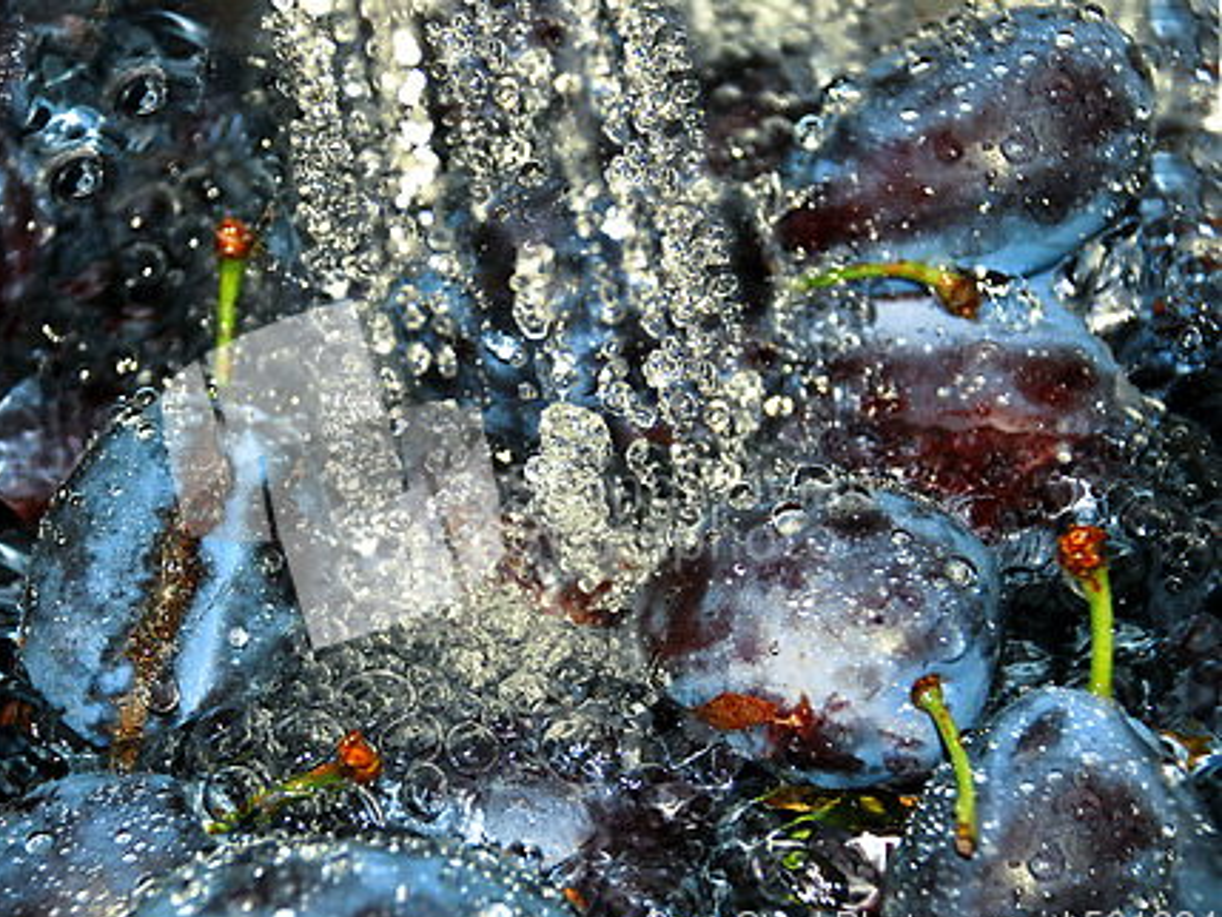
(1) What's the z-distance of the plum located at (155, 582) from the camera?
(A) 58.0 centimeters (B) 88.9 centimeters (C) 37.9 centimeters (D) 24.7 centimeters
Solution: D
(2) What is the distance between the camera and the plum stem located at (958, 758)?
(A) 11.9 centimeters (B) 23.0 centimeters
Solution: B
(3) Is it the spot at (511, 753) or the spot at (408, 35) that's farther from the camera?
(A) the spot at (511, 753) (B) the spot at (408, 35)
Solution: B
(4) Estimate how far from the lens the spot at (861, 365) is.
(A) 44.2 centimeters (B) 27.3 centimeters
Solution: B
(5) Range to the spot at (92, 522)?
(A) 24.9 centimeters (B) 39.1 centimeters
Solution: A
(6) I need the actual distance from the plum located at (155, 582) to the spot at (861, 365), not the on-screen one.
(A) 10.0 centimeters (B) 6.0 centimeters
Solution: A
